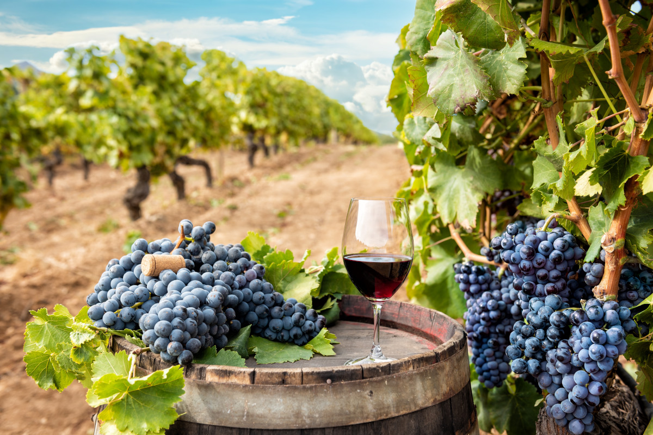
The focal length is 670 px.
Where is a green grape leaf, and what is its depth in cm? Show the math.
Position in the image: (451, 74)
Edges: (440, 35), (468, 111)
Size in the image = sqrt((468 - 440)^2 + (111 - 35)^2) = 81 px
Actual size: about 9.0 cm
Distance = focal length * actual size / size in the image = 670 * 9.0 / 81 = 74.4 cm
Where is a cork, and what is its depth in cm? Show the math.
Position in the image: (161, 264)
Edges: (140, 266), (185, 261)
Size in the image = sqrt((185 - 140)^2 + (266 - 261)^2) = 45 px
Actual size: about 5.1 cm
Distance = focal length * actual size / size in the image = 670 * 5.1 / 45 = 75.9 cm
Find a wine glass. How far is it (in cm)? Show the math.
Position in the image: (377, 255)
Edges: (373, 362), (379, 198)
Size in the image = sqrt((379 - 373)^2 + (362 - 198)^2) = 164 px
Actual size: about 18.3 cm
Distance = focal length * actual size / size in the image = 670 * 18.3 / 164 = 74.8 cm
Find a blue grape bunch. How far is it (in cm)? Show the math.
Position in the image: (196, 297)
Edges: (94, 287), (323, 317)
Size in the image = sqrt((323 - 94)^2 + (317 - 287)^2) = 231 px
Actual size: about 26.0 cm
Distance = focal length * actual size / size in the image = 670 * 26.0 / 231 = 75.4 cm
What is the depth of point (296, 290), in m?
0.870
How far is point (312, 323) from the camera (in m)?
0.797
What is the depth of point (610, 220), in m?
0.706
